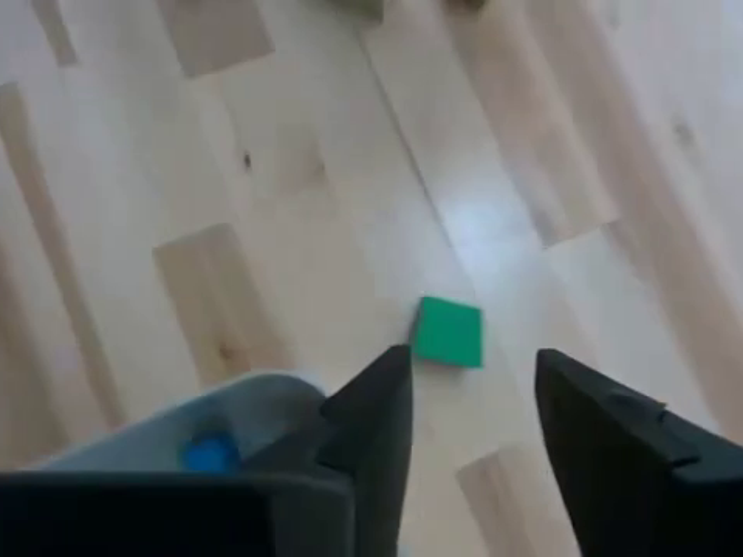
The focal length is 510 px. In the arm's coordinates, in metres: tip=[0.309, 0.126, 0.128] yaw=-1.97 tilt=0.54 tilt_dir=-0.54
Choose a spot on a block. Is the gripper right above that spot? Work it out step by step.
Block: pixel (449, 334)
Where the gripper would land: (433, 368)
Offset right in the picture ≈ 0.007 m
Offset up in the picture ≈ 0.016 m
Picture right, in the arm's axes = (cos(yaw), sin(yaw)) = (cos(-1.97), sin(-1.97)) = (-0.389, -0.921)
Picture up, in the arm's axes = (-sin(yaw), cos(yaw)) = (0.921, -0.389)
Move = offset right * picture right + offset up * picture up = 0.007 * (-0.389, -0.921) + 0.016 * (0.921, -0.389) = (0.012, -0.013) m
New position = tip + move = (0.309, 0.126) + (0.012, -0.013) = (0.321, 0.113) m
Distance to move = sqrt(0.012^2 + (-0.013)^2) = 0.018 m
Lined up (within 0.02 m)? 0.018 < 0.02, so yes
